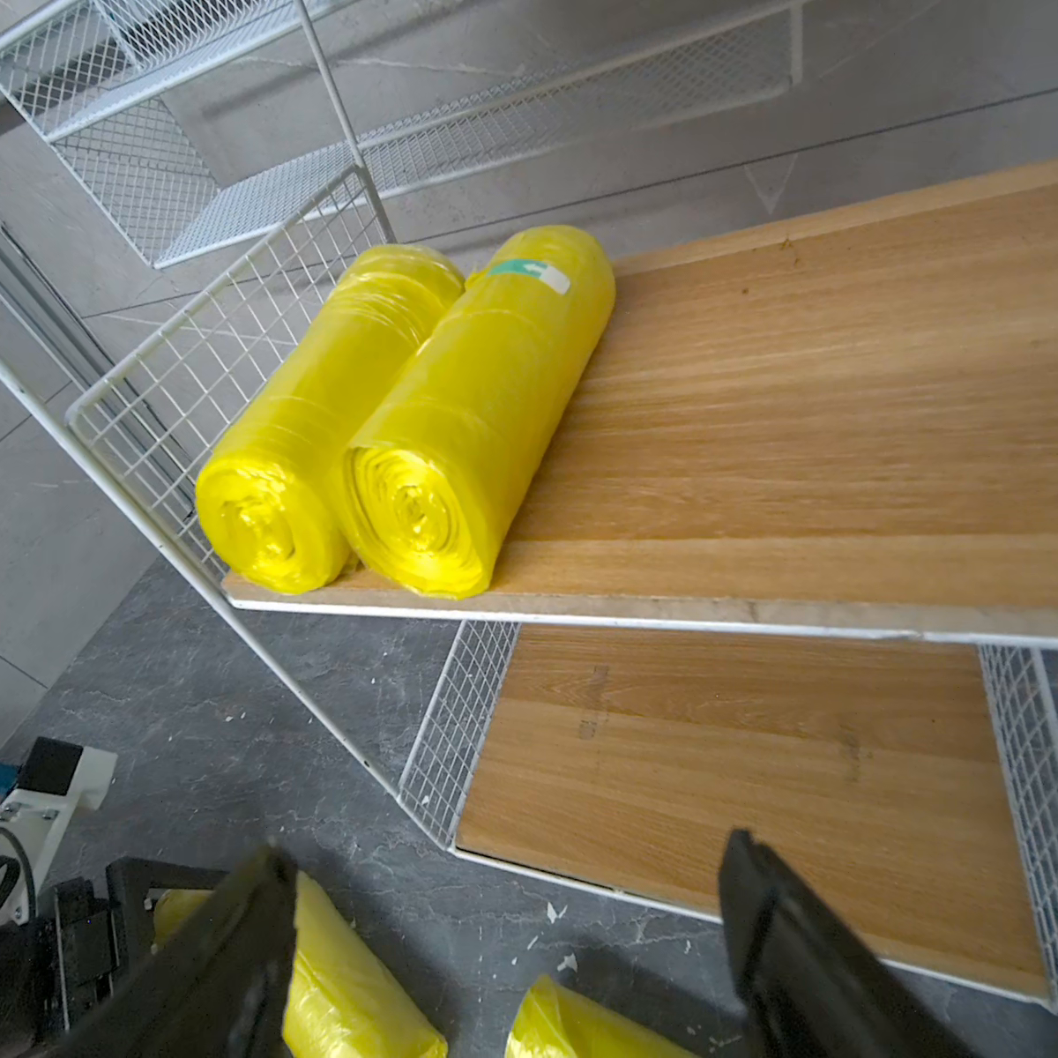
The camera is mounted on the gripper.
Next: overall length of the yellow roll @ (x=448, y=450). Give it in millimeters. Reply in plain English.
The actual length of the yellow roll @ (x=448, y=450) is close to 129 millimeters.
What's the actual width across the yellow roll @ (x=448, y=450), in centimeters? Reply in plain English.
Side to side, the width of the yellow roll @ (x=448, y=450) is about 4.5 centimeters.
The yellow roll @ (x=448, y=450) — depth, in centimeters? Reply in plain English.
Measured from the camera, the yellow roll @ (x=448, y=450) is 14.4 centimeters away.
